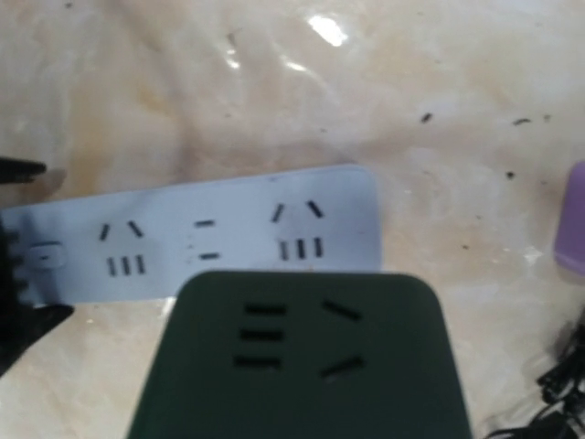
Judge whether the plug seen at column 301, row 357 lies more than 0.16 metres away from the camera. True or false?
false

What's the camera's distance to pixel column 65, row 272? (Unit: meters) Number only.
0.182

whether pixel column 436, row 331 is farther from the viewer than pixel column 284, row 209
True or false?
false

Determine whether pixel column 174, row 369 is positioned at a distance of less than 0.05 metres from the camera. True or false?
false

